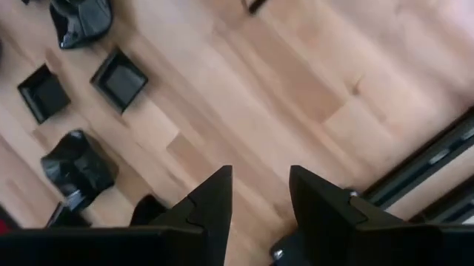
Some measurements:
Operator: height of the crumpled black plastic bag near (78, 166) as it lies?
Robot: I'd say 39 mm.
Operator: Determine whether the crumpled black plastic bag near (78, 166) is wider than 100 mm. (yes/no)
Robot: no
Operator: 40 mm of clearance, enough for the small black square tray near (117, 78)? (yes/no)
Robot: no
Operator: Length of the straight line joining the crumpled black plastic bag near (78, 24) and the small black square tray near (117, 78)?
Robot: My estimate is 75 mm.
